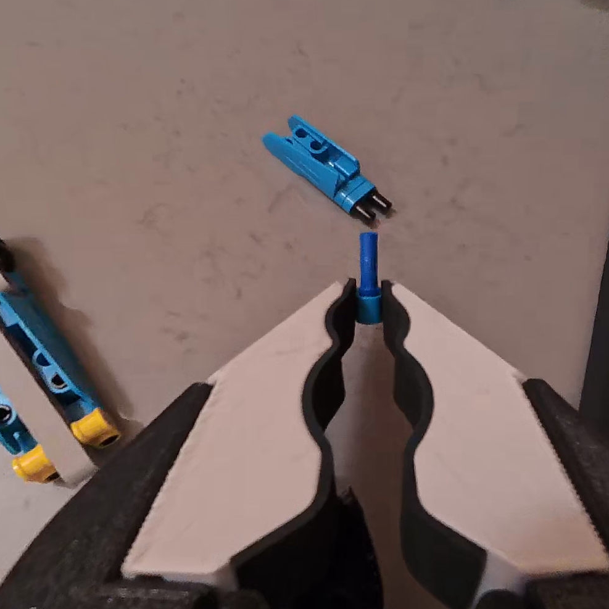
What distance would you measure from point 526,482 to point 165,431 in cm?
5.9

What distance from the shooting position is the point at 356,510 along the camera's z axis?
148 mm

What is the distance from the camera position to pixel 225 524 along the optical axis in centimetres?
6.9

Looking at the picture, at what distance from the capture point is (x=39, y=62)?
0.740 ft

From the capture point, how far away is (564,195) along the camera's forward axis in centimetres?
19.7

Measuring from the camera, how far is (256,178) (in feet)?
0.66

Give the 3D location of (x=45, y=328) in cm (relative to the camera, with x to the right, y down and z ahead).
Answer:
(-7.5, 0.8, 16.3)

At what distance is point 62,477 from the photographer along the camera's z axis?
0.14 meters

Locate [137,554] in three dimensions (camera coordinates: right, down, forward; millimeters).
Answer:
(-21, 33, 67)

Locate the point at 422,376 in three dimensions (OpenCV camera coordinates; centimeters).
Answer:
(2.4, 1.5, 9.5)

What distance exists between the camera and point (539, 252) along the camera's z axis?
0.18 meters

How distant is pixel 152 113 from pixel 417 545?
0.20 metres

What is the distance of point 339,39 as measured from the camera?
234 millimetres

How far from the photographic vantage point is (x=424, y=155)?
0.21 m
